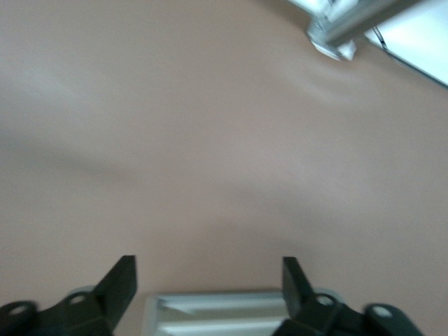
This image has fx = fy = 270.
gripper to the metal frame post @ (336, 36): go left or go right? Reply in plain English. The metal frame post @ (336, 36) lies to the gripper's right.
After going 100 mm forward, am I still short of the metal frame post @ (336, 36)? yes
